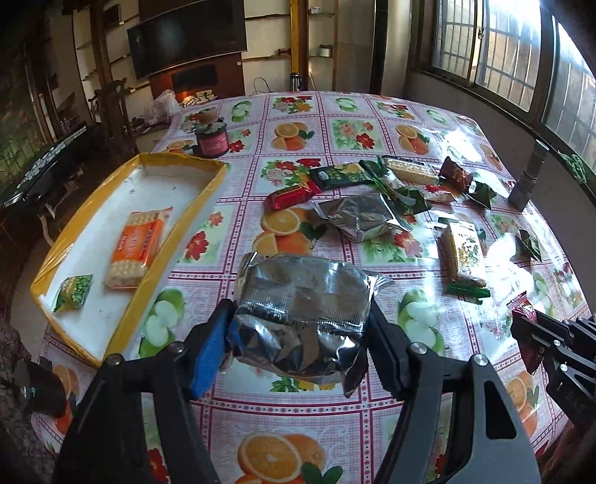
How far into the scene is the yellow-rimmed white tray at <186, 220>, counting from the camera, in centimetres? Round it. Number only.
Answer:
23
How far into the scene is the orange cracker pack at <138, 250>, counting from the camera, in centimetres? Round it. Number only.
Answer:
21
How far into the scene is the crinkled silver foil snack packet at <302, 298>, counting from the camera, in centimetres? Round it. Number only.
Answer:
10
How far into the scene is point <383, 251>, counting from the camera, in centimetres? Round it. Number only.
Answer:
24
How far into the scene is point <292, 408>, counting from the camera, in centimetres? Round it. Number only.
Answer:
14
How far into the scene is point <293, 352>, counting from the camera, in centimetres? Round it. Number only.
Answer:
9
